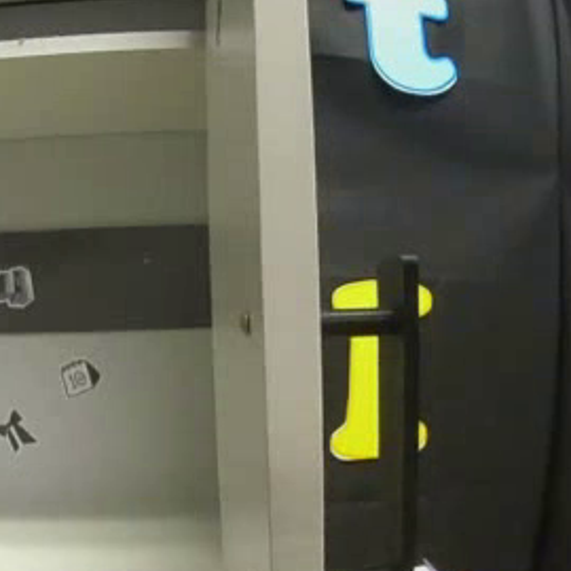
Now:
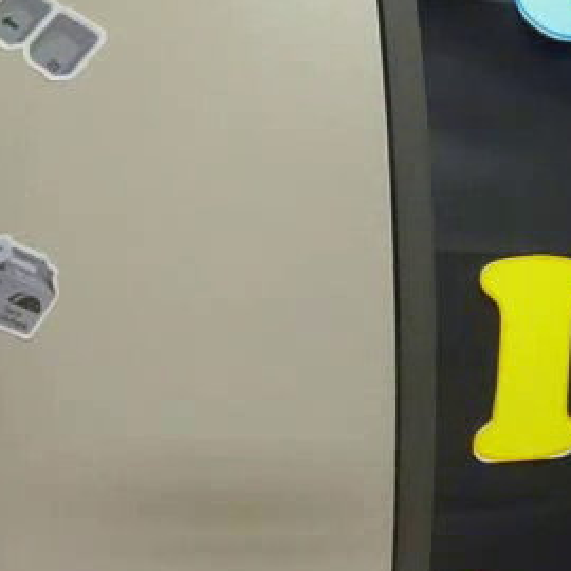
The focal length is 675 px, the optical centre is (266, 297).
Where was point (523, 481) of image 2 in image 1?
[381, 476]
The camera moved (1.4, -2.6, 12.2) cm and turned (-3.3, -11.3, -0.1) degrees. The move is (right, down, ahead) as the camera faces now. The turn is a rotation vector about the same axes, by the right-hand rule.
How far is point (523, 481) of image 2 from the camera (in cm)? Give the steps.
Same point in image 1: (381, 476)
Lens distortion: too large to triangulate
Depth ≈ 88.6 cm
